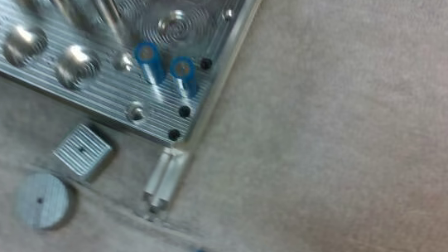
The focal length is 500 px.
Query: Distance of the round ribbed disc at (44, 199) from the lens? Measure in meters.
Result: Around 0.451 m.
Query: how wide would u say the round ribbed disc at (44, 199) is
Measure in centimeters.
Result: Around 5.0 cm.
